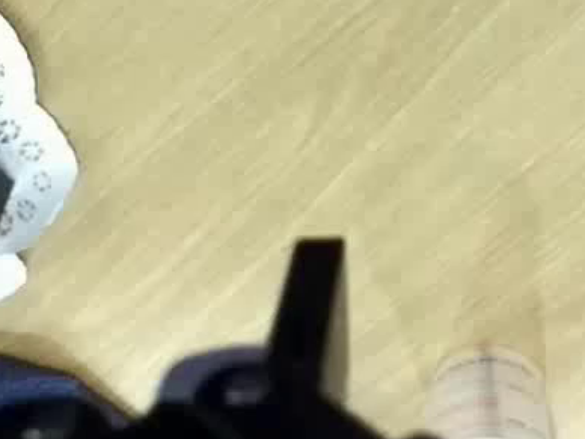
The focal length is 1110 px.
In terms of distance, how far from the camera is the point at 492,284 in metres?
0.596

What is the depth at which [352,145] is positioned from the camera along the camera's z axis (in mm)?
569

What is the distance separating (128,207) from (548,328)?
23.6 centimetres

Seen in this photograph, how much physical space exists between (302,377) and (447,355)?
50.6cm

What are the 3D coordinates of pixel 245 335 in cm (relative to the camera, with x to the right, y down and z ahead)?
(-2.5, 6.4, 62.9)

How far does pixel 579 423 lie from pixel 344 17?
0.897 feet

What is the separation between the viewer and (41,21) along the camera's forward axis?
0.557 metres

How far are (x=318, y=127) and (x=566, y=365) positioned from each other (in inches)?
7.74

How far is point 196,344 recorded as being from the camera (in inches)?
24.99

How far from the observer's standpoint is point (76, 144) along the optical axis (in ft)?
1.924

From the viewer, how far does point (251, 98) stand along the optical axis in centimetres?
56.3

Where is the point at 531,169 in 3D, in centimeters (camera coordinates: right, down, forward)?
(12.4, -2.6, 56.2)

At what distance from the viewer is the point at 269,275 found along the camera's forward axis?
1.999 feet

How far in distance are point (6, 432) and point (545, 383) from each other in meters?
0.542

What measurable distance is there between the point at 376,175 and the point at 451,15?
0.311 feet

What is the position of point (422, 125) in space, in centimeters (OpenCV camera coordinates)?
(6.7, -4.8, 55.9)

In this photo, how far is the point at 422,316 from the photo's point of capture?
610mm

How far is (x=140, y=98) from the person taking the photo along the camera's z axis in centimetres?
57.1
